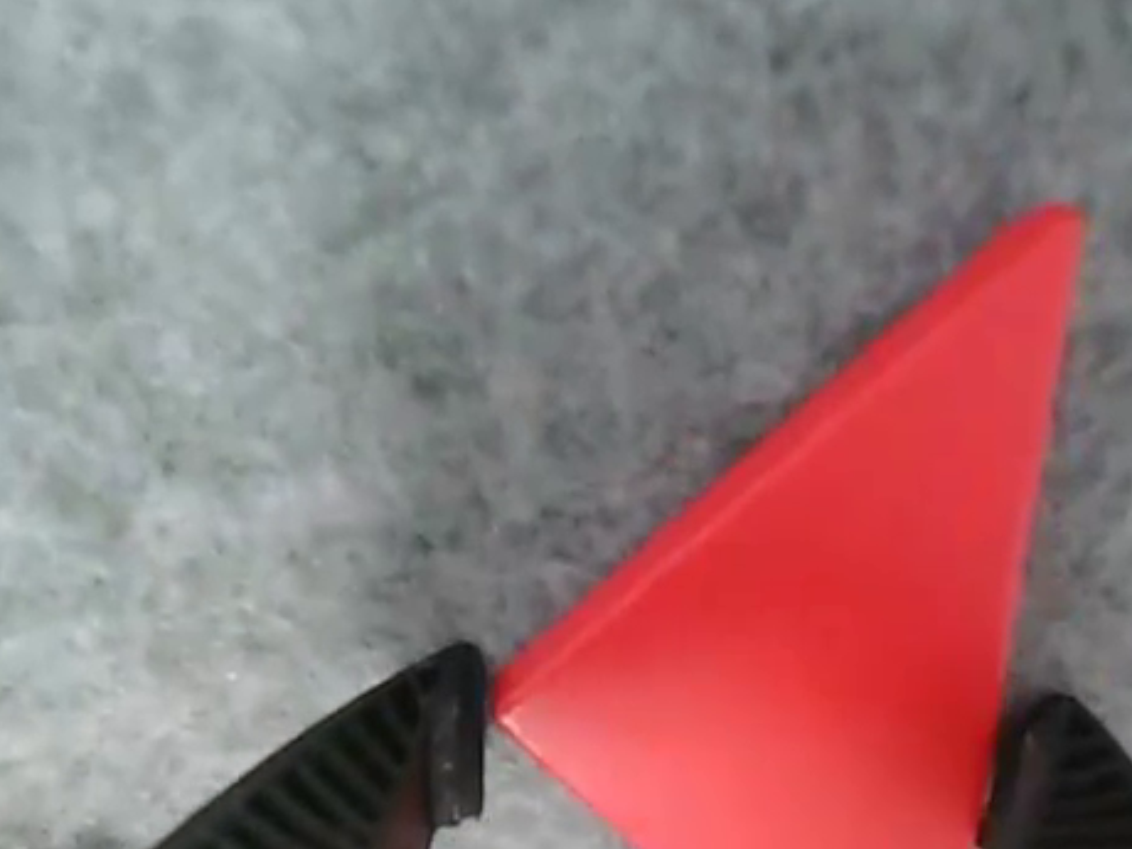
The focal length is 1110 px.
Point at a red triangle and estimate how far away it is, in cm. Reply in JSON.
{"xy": [766, 697], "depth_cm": 10.9}
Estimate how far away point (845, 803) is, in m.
0.111
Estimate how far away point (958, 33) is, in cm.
9.2
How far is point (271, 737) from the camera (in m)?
0.124
